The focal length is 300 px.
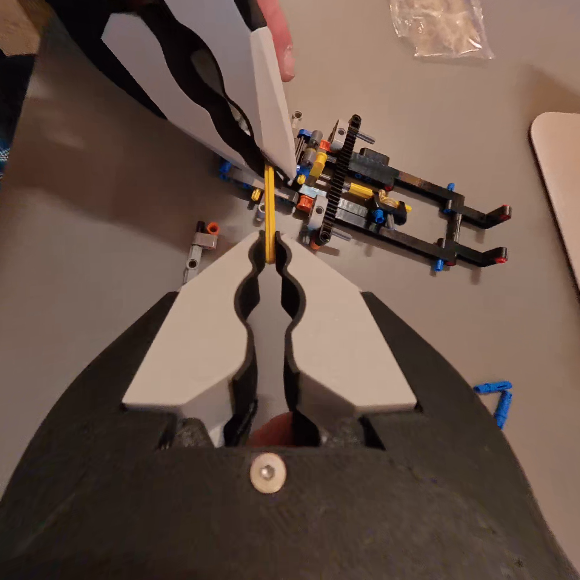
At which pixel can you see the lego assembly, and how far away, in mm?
(352,191), 211 mm

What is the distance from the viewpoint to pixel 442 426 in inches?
2.56

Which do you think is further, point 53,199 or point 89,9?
point 53,199

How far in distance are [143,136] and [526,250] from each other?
0.968 feet

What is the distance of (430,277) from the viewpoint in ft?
0.725

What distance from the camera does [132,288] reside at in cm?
17.7

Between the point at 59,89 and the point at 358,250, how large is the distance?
0.233 metres

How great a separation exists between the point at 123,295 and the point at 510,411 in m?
0.256

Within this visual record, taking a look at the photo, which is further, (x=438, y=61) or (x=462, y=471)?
(x=438, y=61)

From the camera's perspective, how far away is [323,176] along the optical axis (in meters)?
0.210

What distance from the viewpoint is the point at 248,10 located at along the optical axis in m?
0.100

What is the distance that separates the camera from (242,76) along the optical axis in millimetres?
116

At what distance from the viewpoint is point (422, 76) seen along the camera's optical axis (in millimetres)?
254

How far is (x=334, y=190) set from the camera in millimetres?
202

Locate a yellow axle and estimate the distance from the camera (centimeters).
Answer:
[269, 211], 14.1 centimeters

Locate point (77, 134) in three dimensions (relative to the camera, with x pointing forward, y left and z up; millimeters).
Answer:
(184, 141, 104)

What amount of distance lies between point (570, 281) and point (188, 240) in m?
0.285

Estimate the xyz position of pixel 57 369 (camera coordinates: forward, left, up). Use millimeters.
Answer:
(162, 127, -42)

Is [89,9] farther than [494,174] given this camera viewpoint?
No
